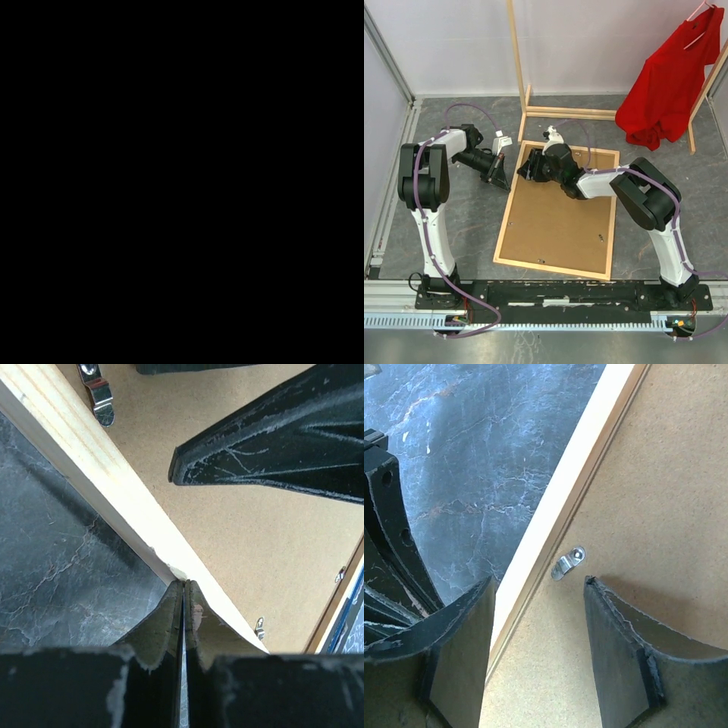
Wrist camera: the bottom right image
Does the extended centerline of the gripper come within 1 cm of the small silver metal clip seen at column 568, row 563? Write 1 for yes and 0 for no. 0
